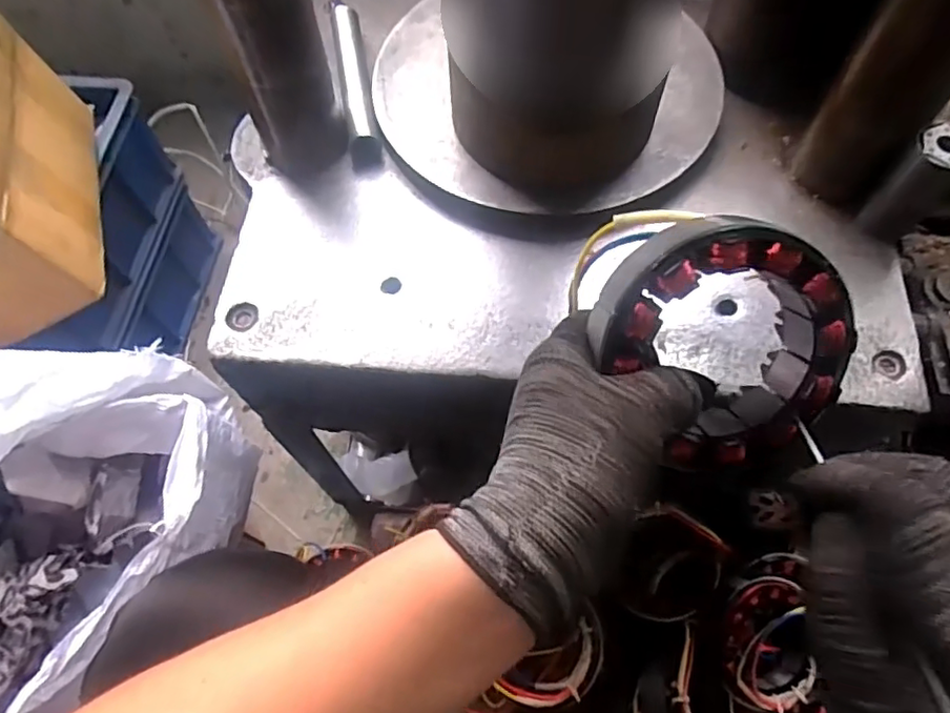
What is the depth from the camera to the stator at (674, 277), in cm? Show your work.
Edge pixels: (603, 373), (791, 233)
Physical span across the line of sight ~ 10.9 cm
Span in the image = sqrt((791 - 603)**2 + (373 - 233)**2) = 234 px
Focal length ~ 630 px
Depth = focal length * physical span / span in the image = 630 * 10.9 / 234 = 29.3 cm
